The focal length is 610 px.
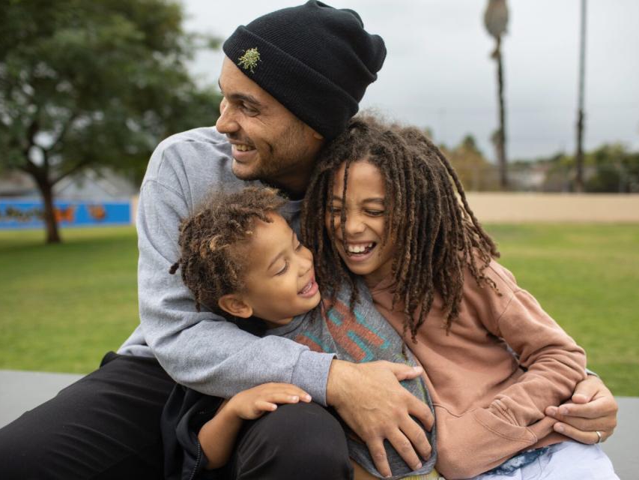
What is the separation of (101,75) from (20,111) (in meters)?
2.25

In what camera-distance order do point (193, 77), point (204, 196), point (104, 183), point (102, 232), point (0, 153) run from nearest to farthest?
point (204, 196)
point (0, 153)
point (193, 77)
point (102, 232)
point (104, 183)

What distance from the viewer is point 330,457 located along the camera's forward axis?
4.76ft

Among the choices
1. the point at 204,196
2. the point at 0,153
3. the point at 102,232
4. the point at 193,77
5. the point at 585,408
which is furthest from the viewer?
the point at 102,232

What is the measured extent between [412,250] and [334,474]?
0.82m

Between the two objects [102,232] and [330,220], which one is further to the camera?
[102,232]

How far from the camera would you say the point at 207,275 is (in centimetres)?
180

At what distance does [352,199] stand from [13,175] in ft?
140

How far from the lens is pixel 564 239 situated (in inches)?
624

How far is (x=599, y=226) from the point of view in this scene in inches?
838

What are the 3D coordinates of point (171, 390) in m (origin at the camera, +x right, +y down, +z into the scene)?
(-0.50, 0.51, 2.07)

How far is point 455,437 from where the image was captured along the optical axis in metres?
1.74

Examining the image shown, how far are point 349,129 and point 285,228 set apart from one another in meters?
0.51

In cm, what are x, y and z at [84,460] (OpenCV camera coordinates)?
(-66, 61, 171)

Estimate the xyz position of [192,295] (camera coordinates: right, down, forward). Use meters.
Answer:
(-0.39, 0.17, 1.88)

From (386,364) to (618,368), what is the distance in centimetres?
369

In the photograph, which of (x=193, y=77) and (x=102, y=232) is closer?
(x=193, y=77)

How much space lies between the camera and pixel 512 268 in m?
10.1

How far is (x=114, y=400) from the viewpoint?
192 cm

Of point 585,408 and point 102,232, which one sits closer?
point 585,408

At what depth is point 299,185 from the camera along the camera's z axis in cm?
230

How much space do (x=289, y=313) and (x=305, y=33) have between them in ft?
3.03

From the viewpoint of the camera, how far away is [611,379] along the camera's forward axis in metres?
4.47
